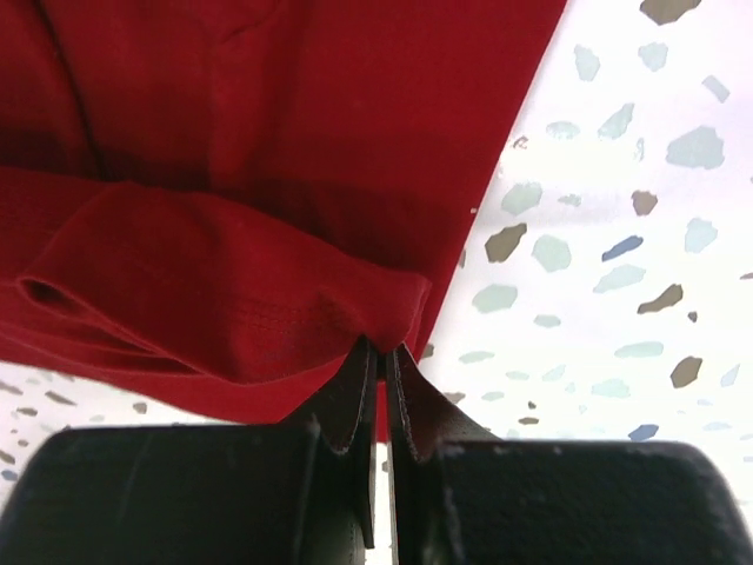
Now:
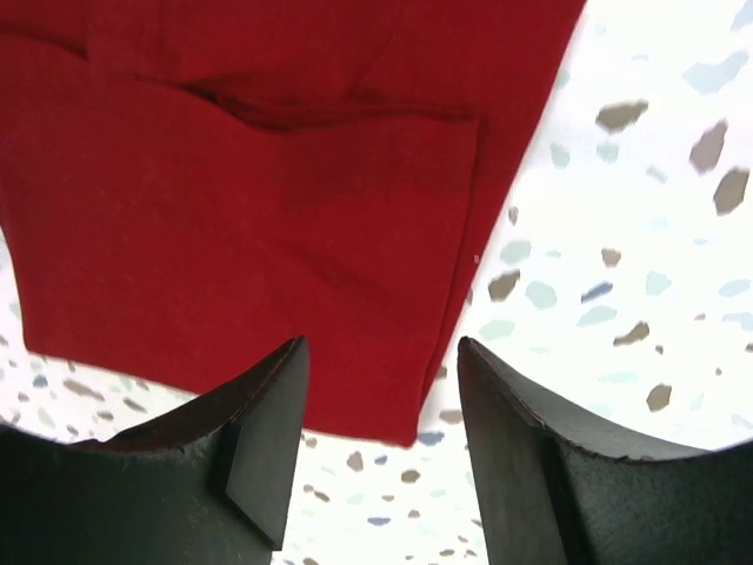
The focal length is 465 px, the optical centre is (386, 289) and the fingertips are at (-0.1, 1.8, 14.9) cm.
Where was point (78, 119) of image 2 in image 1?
out of view
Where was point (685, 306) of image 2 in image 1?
[730, 264]
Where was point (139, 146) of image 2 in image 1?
out of view
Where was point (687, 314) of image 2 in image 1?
[731, 274]
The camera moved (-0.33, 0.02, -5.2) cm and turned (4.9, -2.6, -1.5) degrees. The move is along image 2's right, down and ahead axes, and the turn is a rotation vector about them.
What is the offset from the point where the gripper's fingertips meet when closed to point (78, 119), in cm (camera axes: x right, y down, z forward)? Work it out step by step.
Same point in image 1: out of view, so can't triangulate
Estimated depth ≈ 21.9 cm
Right of the camera ≈ -14.7 cm
Down from the camera ≈ -8.2 cm
From the fingertips = (right, down, depth) − fingertips = (-14.7, -8.2, 21.9) − (-0.1, 1.8, 14.9) = (-14.6, -10.0, 7.0) cm
Is that point where the fingertips would close? no
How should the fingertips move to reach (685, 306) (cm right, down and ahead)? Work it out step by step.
Same point in image 1: (730, 264)
Lens distortion: small
Without the rotation = (730, 264) rotated by (-4.9, 2.6, 1.5) degrees = (764, 313)
Parallax in x = 764 − 685 = 79 px
Pixels from centre = 764 − 386 = 378 px
Depth = (focal length × move right − pixels from centre × move ahead) ÷ parallax = (465 × (-0.33) − 378 × (-5.2)) ÷ 79 = (-153.45 − (-1965.6)) ÷ 79 = 1812.15 ÷ 79 = 22.9 cm
Right of the camera ≈ 14.9 cm
Down from the camera ≈ 0.8 cm
From the fingertips = (right, down, depth) − fingertips = (14.9, 0.8, 22.9) − (-0.1, 1.8, 14.9) = (15.0, -1.0, 8.0) cm
Is that point where the fingertips would close? no
